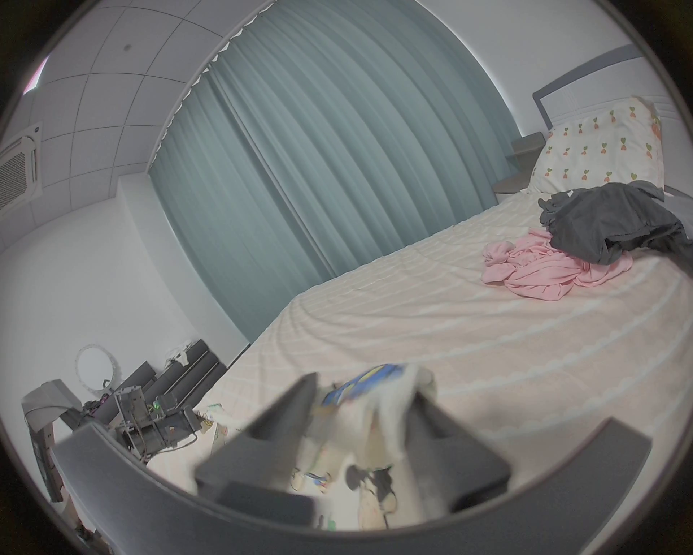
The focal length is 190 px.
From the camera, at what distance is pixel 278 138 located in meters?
1.138

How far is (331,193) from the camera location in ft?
4.059

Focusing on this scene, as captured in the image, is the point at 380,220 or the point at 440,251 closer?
the point at 440,251

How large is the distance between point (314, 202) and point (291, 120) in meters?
0.642

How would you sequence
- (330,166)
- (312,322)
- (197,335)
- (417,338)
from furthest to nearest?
(197,335) → (330,166) → (312,322) → (417,338)

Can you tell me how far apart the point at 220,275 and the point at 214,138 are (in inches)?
56.45

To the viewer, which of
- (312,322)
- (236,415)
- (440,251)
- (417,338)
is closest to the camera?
(417,338)

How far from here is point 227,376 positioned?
0.766 meters

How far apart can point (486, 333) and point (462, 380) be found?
0.338ft

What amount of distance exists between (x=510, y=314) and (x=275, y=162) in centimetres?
157.2

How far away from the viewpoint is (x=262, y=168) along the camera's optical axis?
1261 mm

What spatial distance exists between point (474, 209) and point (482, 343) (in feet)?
3.772

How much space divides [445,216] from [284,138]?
49.62 inches

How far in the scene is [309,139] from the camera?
1101mm

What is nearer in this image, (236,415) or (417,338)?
(417,338)

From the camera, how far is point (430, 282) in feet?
1.808

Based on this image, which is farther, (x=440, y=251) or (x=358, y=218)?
(x=358, y=218)

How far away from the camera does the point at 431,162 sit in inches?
39.32

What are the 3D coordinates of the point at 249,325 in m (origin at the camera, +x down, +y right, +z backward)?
(0.596, -1.200, -2.131)

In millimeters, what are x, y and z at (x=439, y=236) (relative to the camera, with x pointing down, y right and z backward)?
(-205, 465, -860)

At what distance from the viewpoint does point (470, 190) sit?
101.0 centimetres

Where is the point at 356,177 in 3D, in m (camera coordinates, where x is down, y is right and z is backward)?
(-0.666, 0.067, -1.151)

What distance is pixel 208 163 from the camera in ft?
4.397
